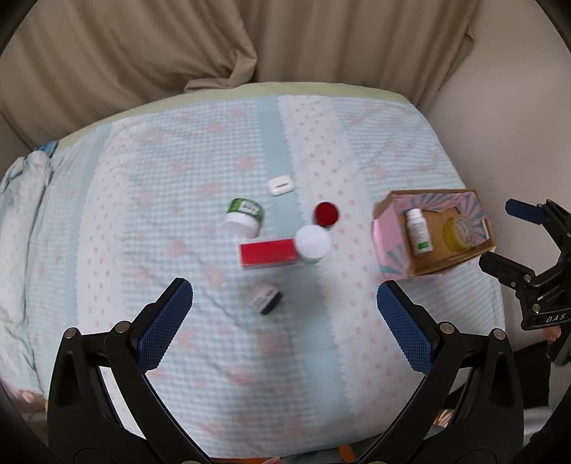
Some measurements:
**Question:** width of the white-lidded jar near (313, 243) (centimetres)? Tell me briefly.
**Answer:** The width of the white-lidded jar near (313, 243) is 7.1 cm.

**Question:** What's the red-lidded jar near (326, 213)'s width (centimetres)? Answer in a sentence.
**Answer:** Side to side, the width of the red-lidded jar near (326, 213) is about 5.4 cm.

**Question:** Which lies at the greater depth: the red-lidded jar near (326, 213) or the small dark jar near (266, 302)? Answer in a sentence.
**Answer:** Of the red-lidded jar near (326, 213) and the small dark jar near (266, 302), the one farther from the camera is the red-lidded jar.

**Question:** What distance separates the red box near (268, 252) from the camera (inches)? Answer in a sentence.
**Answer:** The distance from the camera to the red box near (268, 252) is 15.4 in.

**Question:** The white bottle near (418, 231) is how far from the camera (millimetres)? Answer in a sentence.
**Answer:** The white bottle near (418, 231) appears at a camera distance of 417 mm.

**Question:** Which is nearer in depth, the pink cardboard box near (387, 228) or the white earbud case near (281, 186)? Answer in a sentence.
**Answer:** Weighing the pink cardboard box near (387, 228) against the white earbud case near (281, 186) for camera distance, the nearer is the pink cardboard box.

